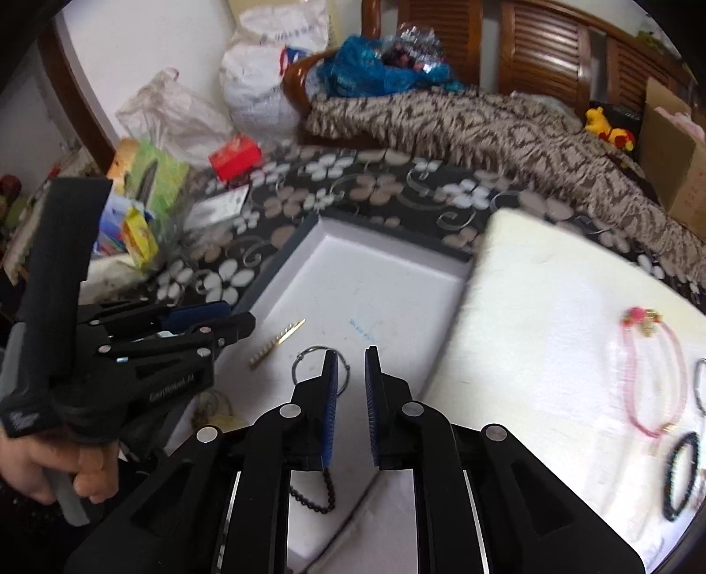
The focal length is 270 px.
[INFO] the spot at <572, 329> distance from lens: 110 mm
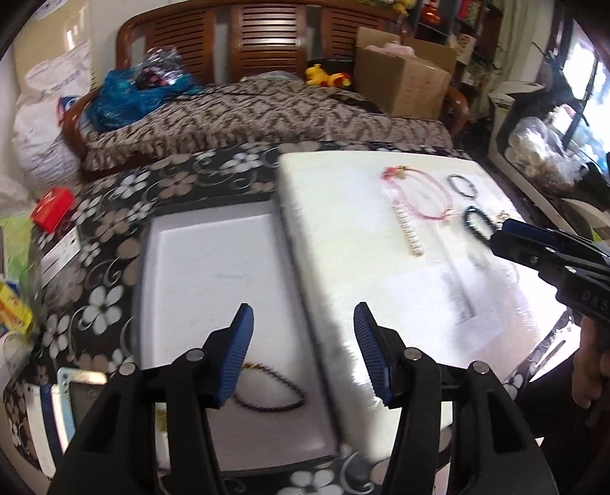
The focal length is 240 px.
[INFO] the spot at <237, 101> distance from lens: 790 mm
